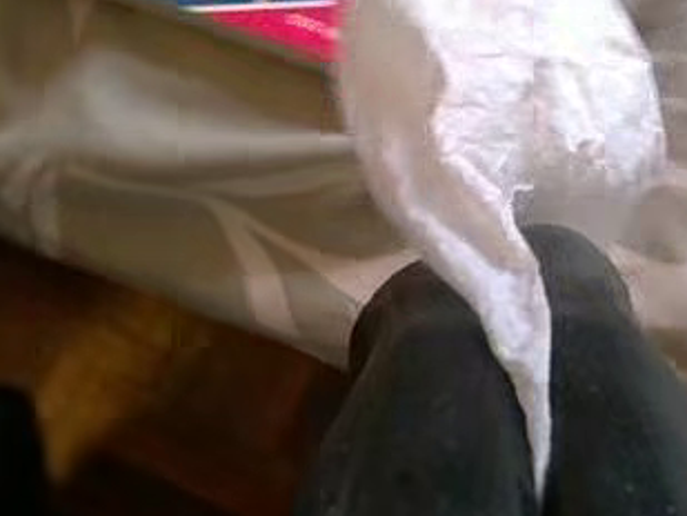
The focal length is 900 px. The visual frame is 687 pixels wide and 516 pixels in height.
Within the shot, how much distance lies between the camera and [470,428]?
0.186 feet

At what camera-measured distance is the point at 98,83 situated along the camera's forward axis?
10.55 inches

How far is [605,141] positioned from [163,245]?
0.225m

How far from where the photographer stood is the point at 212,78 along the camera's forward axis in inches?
10.21

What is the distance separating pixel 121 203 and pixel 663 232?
169 mm

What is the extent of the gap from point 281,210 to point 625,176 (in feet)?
0.611

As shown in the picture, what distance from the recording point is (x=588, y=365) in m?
0.060

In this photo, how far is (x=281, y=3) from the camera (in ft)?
0.793

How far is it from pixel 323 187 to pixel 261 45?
0.045m

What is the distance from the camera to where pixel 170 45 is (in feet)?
0.854

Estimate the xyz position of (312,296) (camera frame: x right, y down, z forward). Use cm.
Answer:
(-0.9, 1.2, 28.5)

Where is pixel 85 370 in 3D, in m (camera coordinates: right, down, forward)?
(-0.218, 0.096, 0.803)

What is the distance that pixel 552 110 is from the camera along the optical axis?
0.283 ft

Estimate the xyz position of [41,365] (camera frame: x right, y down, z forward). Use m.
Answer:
(-0.259, 0.093, 0.817)

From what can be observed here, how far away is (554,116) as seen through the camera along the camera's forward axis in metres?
0.086

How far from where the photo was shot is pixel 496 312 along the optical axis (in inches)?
2.50
